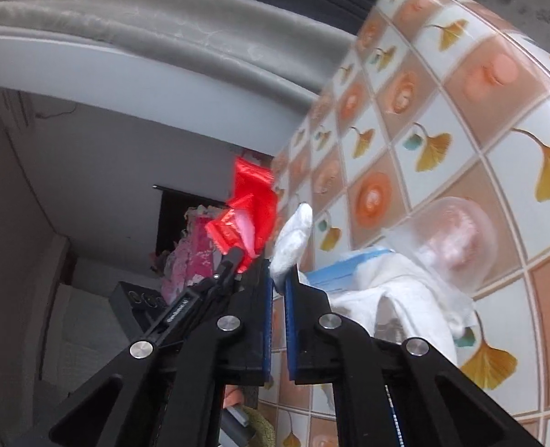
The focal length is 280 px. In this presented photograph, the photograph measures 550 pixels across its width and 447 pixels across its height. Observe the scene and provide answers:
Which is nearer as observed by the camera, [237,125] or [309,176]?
[309,176]

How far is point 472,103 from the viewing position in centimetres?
18.4

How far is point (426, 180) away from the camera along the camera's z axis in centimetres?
23.6

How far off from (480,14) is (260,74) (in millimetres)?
723

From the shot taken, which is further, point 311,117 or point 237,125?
point 237,125

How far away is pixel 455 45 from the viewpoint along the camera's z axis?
0.661 ft

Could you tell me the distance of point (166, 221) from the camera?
2.811 meters

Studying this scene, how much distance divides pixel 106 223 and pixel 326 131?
10.857 feet

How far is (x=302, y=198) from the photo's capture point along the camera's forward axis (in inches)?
20.32

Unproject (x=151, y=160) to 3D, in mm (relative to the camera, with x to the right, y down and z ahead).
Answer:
(-997, -491, 2071)

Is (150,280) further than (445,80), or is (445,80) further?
(150,280)

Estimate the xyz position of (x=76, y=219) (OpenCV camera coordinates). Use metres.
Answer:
(-2.575, 0.008, 3.014)

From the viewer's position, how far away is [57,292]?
3.363 m

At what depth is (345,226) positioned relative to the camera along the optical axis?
359mm

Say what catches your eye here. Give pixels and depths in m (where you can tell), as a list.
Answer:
- white tissue [295, 236]
- table [508, 135]: 0.148 m
- clear plastic bottle [458, 240]

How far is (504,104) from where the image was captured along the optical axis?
0.150 m

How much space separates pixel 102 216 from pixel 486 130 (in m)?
3.496

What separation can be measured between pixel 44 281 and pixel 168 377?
15.410 ft
